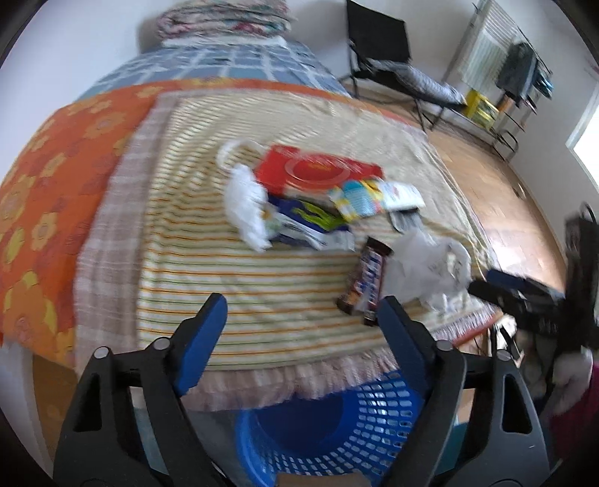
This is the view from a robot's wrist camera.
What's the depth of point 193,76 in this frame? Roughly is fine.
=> 53 cm
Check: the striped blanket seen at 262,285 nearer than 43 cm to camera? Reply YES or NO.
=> YES
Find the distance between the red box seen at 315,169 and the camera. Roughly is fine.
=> 27 cm
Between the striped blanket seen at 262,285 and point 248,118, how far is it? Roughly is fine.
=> 28 cm
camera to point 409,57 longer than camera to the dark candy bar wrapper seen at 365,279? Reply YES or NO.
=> YES
